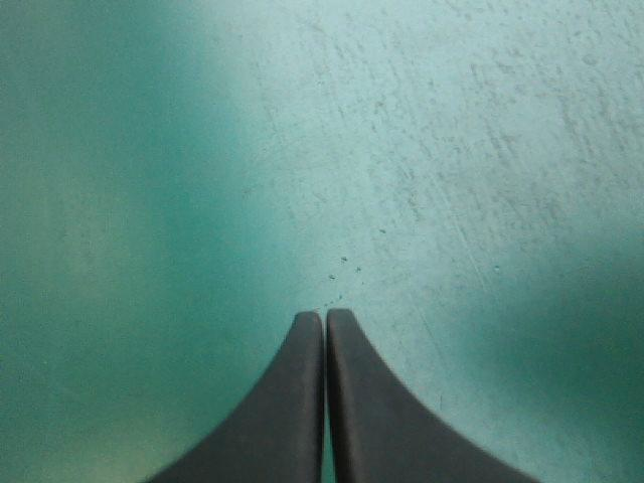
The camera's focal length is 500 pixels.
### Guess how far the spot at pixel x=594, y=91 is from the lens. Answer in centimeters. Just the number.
33.1

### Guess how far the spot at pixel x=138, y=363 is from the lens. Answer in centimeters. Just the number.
28.2

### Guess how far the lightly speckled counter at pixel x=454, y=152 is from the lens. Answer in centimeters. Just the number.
32.1

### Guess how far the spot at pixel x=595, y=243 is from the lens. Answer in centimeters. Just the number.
29.3

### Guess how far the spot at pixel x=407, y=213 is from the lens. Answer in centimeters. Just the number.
30.7

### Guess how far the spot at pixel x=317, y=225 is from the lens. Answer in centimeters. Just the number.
30.7

